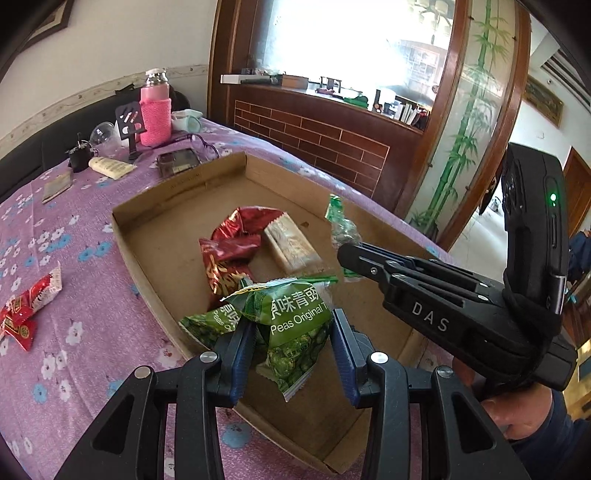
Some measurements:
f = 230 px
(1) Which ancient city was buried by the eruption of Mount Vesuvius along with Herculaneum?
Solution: Pompeii
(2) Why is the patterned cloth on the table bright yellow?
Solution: It's purple, not yellow.
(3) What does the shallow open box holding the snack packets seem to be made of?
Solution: It seems to be made of brown cardboard.
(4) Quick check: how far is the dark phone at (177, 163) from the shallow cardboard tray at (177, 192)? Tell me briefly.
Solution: ~118 mm
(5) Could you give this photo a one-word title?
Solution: Snacks
